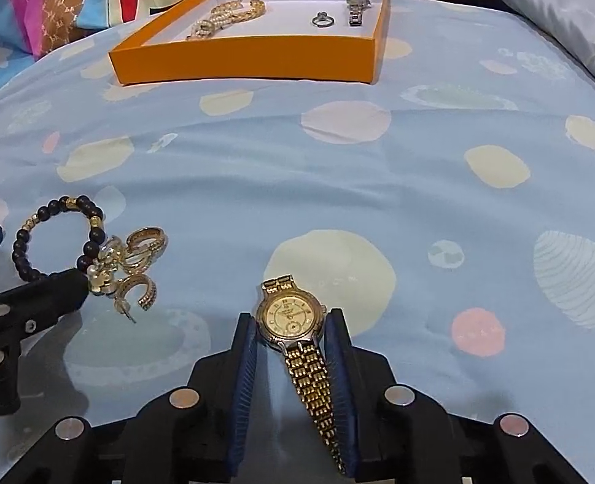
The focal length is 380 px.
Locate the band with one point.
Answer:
(320, 403)

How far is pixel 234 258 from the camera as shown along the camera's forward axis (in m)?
0.149

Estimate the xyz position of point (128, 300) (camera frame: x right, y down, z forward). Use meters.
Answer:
(-0.068, 0.024, 0.141)

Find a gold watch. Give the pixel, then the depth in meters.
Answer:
(290, 314), 0.126 meters

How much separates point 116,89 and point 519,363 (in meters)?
0.320

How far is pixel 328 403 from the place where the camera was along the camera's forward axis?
0.107m

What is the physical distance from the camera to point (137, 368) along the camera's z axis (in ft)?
0.404

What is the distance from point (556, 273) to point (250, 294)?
0.395 feet

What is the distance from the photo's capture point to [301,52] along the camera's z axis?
0.222 m

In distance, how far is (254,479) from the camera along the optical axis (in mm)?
97

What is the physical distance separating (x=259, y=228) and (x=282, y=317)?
0.045m

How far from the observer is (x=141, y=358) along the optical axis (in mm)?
125

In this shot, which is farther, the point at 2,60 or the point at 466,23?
the point at 2,60

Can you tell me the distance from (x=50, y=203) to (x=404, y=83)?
0.229 metres

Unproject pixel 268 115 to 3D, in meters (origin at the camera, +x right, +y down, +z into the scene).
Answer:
(-0.017, -0.073, 0.211)

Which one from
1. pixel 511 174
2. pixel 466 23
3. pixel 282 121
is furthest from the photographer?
pixel 466 23

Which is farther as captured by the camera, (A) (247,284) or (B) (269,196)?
(B) (269,196)

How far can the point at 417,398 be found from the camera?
76mm

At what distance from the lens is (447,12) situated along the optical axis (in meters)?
0.319
